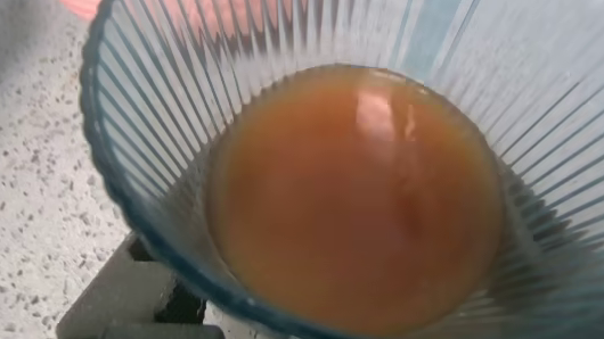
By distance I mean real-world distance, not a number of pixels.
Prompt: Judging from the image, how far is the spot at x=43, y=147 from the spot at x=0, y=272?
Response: 0.057 meters.

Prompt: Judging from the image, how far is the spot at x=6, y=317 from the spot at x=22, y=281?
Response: 0.013 meters.

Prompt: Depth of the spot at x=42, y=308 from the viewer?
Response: 0.138 meters.

